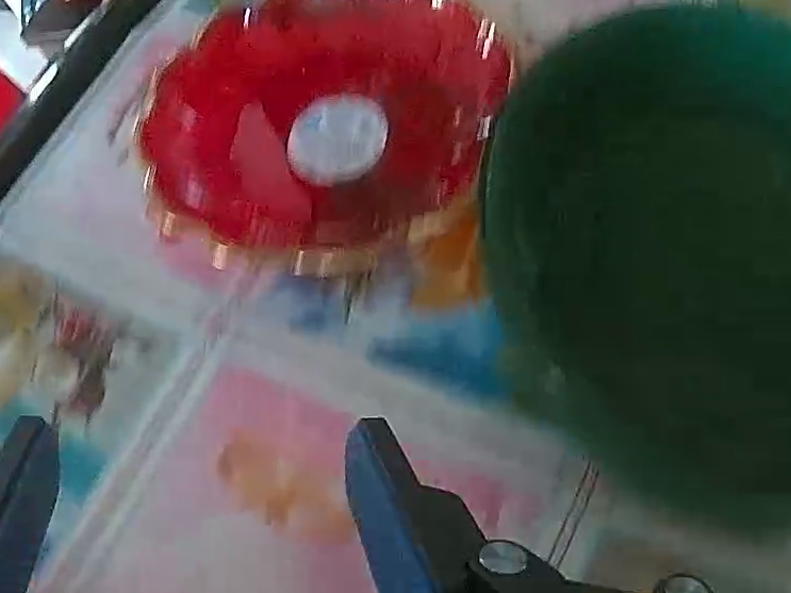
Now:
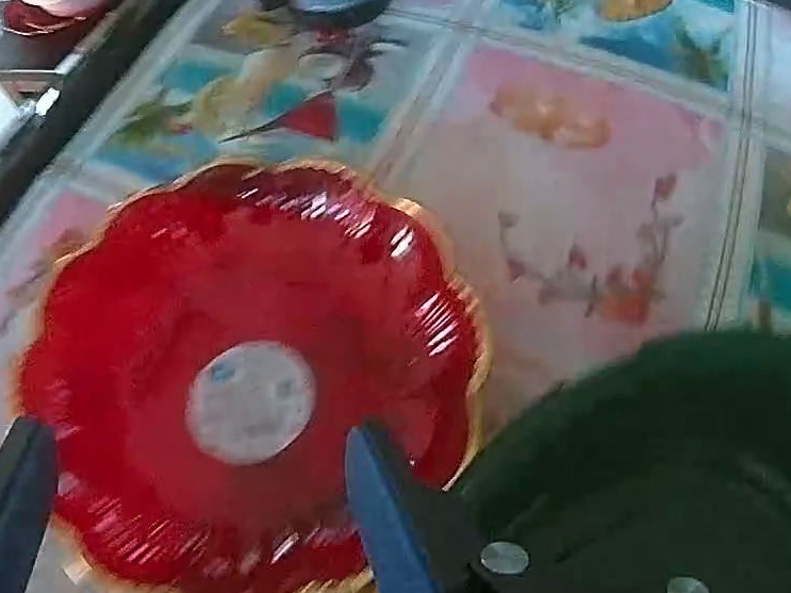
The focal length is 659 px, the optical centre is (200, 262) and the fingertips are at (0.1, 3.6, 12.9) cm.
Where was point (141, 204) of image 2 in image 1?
[232, 12]
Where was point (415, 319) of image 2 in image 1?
[462, 59]
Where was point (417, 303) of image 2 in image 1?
[458, 47]
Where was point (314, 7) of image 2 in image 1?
out of view
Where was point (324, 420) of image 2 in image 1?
[397, 144]
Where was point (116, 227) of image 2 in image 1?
[212, 32]
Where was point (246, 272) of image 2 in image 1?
[322, 52]
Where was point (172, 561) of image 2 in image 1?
[295, 235]
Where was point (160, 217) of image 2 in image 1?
[249, 19]
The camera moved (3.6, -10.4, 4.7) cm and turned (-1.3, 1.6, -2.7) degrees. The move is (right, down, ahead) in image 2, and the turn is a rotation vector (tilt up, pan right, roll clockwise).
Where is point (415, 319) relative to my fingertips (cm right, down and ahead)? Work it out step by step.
Same point in image 1: (462, 59)
Lens distortion: too large to triangulate
Estimated depth ~ 20.4 cm
Right of the camera ~ 6.9 cm
Down from the camera ~ 1.9 cm
From the fingertips = (right, down, depth) - fingertips = (6.9, 1.9, 20.4) - (0.1, 3.6, 12.9) = (6.8, -1.7, 7.5) cm
Would the fingertips close on that exact spot? no
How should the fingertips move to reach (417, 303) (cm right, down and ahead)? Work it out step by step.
Same point in image 1: (458, 47)
Lens distortion: too large to triangulate
Estimated depth ~ 20.4 cm
Right of the camera ~ 7.0 cm
Down from the camera ~ 1.3 cm
From the fingertips = (right, down, depth) - fingertips = (7.0, 1.3, 20.4) - (0.1, 3.6, 12.9) = (6.9, -2.3, 7.5) cm
Would the fingertips close on that exact spot? no
